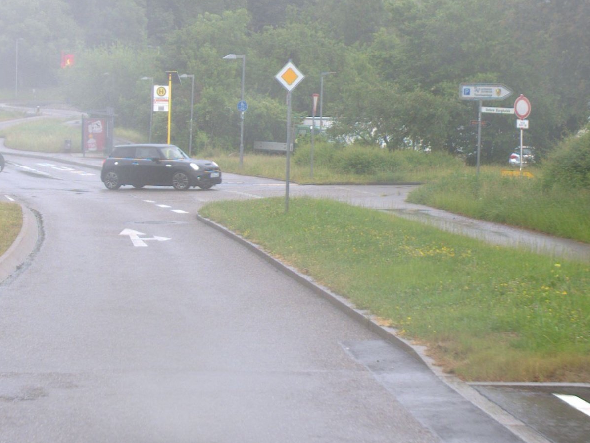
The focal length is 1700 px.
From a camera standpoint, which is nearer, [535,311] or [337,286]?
[535,311]

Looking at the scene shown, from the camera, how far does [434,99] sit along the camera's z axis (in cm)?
6000

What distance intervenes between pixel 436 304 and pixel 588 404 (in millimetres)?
4910

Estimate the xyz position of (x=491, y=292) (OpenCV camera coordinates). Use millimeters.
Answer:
(1877, 675, 16317)

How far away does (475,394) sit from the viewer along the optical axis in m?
11.6

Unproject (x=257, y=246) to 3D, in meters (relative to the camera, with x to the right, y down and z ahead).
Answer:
(-0.62, 0.40, 28.09)

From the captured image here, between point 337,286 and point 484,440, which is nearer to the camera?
point 484,440

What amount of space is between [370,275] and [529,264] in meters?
1.78

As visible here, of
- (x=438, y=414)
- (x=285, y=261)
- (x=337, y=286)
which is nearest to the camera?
(x=438, y=414)

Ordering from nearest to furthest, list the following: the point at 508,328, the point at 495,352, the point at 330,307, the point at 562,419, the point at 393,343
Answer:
the point at 562,419, the point at 495,352, the point at 508,328, the point at 393,343, the point at 330,307

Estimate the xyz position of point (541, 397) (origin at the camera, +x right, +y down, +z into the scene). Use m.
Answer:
(1.58, 1.12, 11.03)

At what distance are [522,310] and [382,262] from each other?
6512 millimetres

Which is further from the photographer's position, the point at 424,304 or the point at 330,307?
the point at 330,307

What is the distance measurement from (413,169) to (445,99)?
4022 millimetres

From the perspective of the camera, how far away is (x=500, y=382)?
38.0 feet

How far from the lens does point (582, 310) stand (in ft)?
46.5

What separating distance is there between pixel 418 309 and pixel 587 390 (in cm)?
454

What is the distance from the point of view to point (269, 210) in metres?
34.3

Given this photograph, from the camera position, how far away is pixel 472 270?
1913 cm

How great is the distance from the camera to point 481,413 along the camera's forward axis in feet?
34.7

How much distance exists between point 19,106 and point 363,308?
209 inches

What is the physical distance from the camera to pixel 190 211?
39.5m

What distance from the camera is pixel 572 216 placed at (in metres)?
28.8
